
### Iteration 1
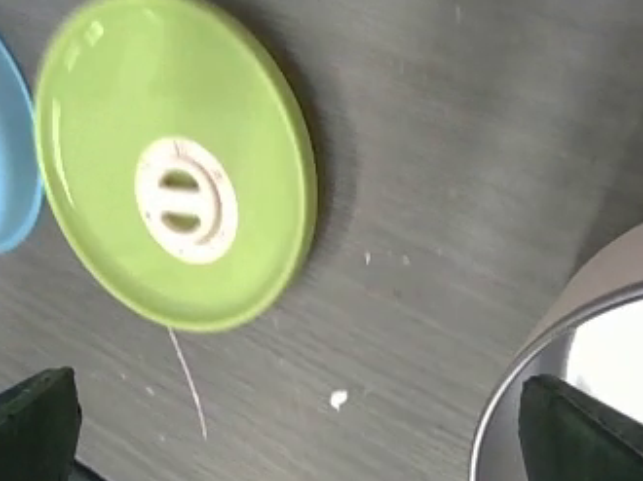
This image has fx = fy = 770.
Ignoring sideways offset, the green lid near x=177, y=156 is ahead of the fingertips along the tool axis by 11.6 cm.

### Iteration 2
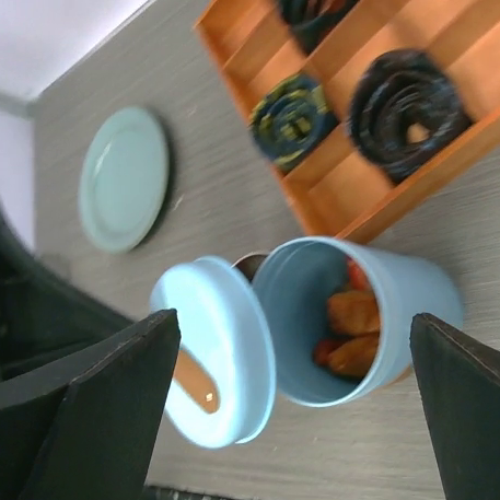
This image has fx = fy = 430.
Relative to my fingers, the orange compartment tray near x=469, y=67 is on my right.
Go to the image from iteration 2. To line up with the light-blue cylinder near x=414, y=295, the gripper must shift right.

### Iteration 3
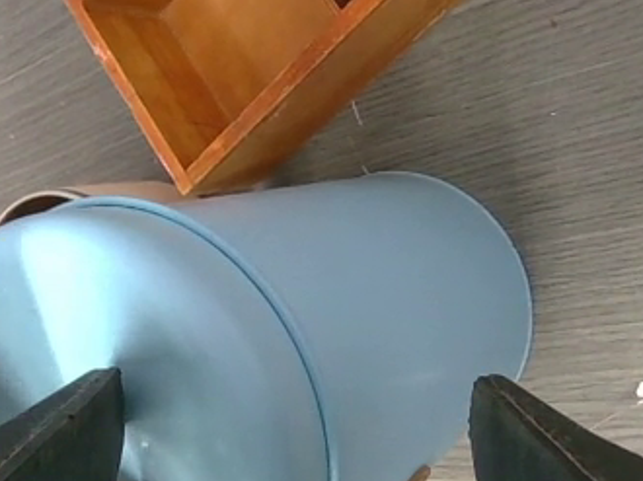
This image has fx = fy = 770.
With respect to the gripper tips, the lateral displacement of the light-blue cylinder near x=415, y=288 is 3.1 cm to the right.
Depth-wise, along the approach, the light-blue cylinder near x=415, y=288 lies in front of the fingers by 4.8 cm.
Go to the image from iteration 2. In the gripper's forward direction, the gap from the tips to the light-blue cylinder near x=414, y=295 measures 8.2 cm.
